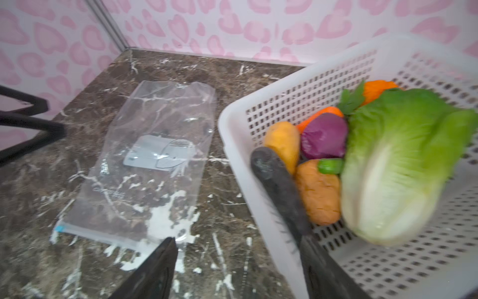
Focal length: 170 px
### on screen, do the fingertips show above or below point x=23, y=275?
above

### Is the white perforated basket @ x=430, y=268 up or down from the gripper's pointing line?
down

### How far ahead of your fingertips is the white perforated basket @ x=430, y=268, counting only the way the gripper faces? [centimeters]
approximately 2.5cm

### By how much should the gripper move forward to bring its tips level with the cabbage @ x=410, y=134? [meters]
approximately 0.111m

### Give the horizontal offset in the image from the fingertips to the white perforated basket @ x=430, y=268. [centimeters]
right: 17.4cm

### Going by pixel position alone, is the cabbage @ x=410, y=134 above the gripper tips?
yes

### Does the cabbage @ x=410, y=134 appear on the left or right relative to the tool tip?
right

